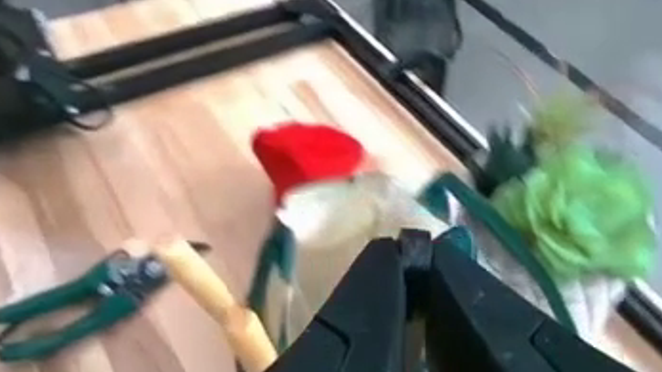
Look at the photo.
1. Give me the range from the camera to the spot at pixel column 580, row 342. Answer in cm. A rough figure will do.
7
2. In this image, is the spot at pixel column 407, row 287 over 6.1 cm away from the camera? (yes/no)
Yes.
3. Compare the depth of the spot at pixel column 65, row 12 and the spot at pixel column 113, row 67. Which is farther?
spot at pixel column 65, row 12
